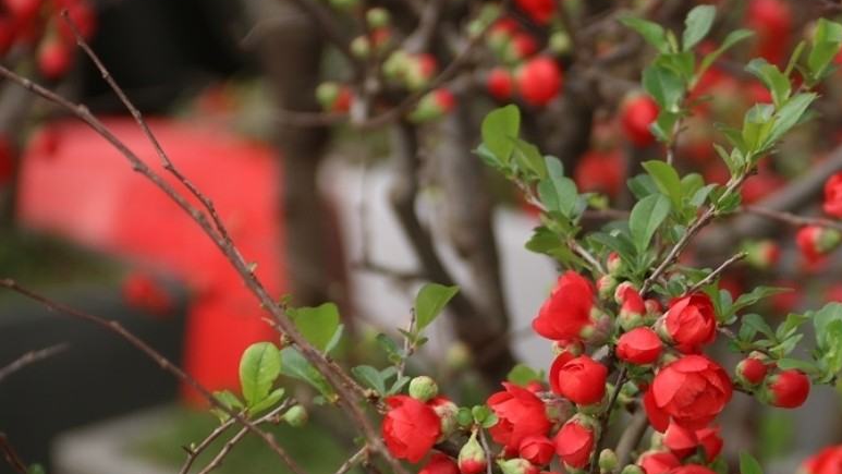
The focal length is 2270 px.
How far away from the viewer does the red flower at x=688, y=392 sit?
about 93.7 centimeters
Report the depth value at point x=568, y=215.
about 100.2 centimeters
From the camera's point of view, is point x=409, y=411 more than 38 centimeters away? Yes or no?
yes
Distance of the red flower at x=688, y=392 relative to point x=568, y=215?
about 11.3 centimeters
